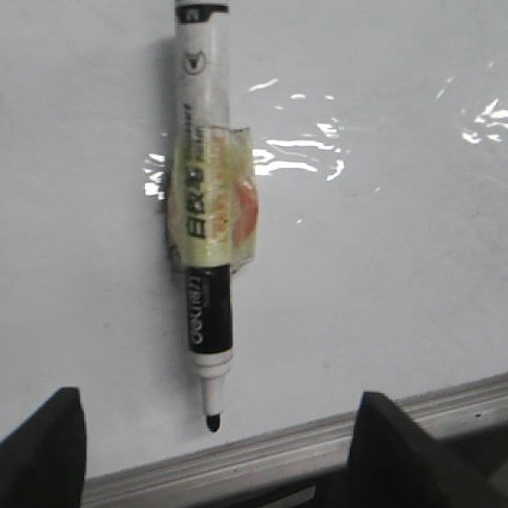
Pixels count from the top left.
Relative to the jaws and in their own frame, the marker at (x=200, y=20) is 4 mm to the left, 77 mm up and 77 mm forward.
